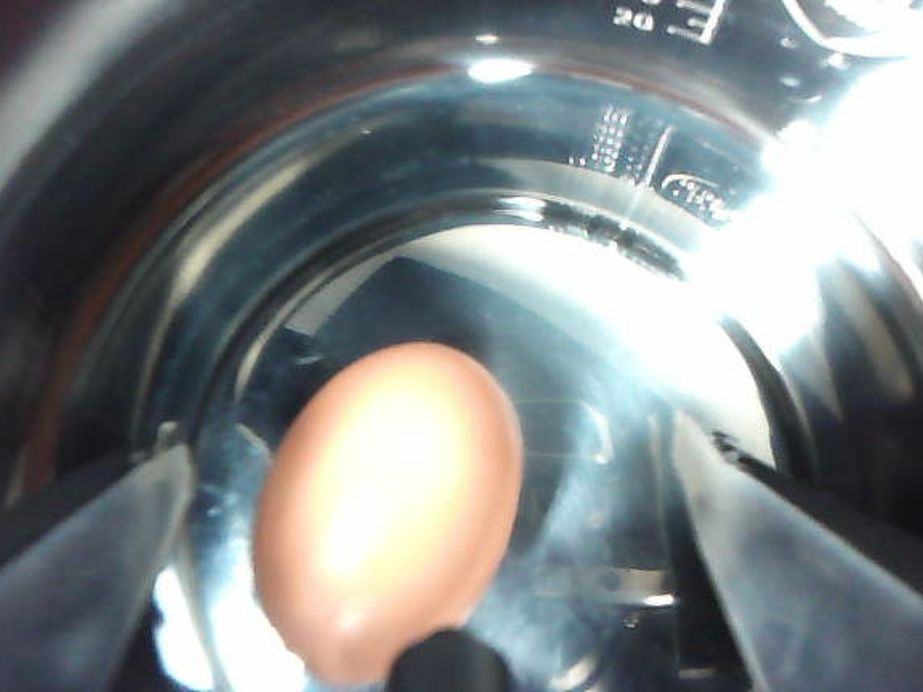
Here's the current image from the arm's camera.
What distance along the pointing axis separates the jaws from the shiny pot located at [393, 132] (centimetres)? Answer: 3.0 centimetres
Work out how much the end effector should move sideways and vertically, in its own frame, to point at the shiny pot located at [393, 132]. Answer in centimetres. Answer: 0.8 centimetres left, 5.3 centimetres up
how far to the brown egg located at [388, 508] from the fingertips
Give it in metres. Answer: 0.028 metres
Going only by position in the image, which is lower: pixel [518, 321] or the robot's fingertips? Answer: the robot's fingertips
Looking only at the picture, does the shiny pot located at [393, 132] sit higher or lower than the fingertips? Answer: higher
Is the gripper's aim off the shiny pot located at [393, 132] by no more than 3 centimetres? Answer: nope
